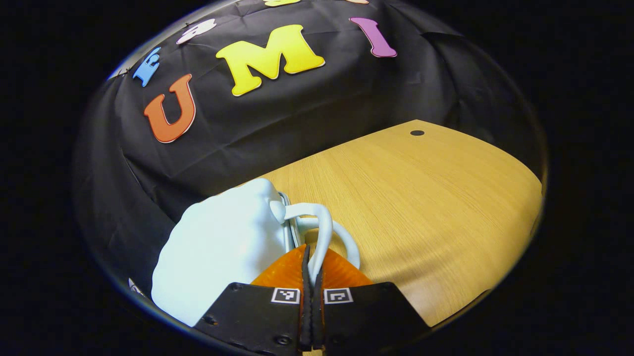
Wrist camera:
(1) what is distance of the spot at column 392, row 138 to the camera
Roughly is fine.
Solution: 49 cm
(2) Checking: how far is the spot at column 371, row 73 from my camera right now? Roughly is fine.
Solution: 45 cm
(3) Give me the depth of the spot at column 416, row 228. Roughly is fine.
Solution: 20 cm
